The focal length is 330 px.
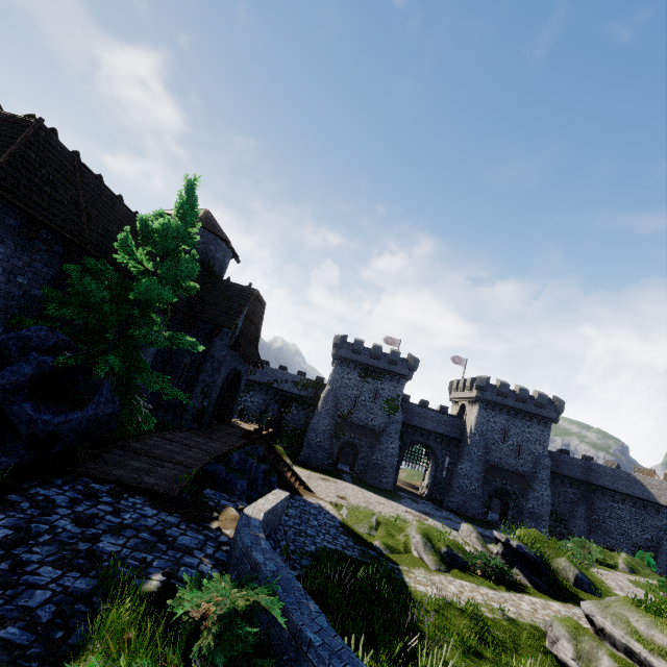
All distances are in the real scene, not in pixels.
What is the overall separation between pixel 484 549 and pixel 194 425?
16.3 m

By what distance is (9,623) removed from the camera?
12.6 ft

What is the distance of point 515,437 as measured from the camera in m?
43.4

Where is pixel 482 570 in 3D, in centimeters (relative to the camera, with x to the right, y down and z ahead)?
(644, 1028, 1445)

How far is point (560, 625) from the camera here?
9.13 m

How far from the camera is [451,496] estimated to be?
42094 millimetres

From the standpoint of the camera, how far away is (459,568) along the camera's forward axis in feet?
48.1

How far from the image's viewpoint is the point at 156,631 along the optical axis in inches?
157

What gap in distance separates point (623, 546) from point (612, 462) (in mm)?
10550

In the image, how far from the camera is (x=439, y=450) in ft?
151

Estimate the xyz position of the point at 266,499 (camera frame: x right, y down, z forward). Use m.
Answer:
(-1.74, 4.31, 8.65)

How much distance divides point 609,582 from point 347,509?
45.9 ft

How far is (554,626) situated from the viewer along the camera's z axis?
30.3ft

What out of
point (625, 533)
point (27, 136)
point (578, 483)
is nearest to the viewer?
point (27, 136)

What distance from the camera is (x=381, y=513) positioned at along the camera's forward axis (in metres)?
28.3

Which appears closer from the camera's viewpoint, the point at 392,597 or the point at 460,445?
the point at 392,597

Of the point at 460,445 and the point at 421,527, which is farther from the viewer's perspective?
the point at 460,445

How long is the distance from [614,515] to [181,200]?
5507 centimetres

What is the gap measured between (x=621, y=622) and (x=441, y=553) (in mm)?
7427

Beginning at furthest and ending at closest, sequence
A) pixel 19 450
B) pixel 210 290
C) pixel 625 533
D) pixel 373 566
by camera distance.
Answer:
pixel 625 533 > pixel 210 290 > pixel 373 566 > pixel 19 450

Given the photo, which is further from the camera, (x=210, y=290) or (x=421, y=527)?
(x=210, y=290)

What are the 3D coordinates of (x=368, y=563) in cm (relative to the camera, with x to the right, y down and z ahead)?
(137, 901, 1308)

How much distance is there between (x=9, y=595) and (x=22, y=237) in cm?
914
